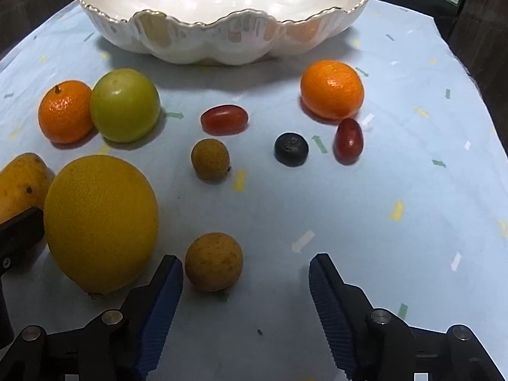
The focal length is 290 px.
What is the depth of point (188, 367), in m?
0.107
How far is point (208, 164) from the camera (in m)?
0.156
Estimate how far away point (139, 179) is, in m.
0.120
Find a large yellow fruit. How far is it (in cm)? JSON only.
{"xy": [100, 205], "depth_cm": 10.1}
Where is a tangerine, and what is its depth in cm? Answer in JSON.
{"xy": [331, 86], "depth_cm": 17.8}
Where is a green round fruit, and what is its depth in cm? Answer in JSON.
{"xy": [124, 105], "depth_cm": 15.7}
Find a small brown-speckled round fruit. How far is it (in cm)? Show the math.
Location: (213, 262)
Edge pixels: (213, 232), (213, 291)
Apparent size = 291 - 232 = 59 px
Actual size: about 2.6 cm
Depth = focal length * actual size / apparent size = 290 * 2.6 / 59 = 12.8 cm
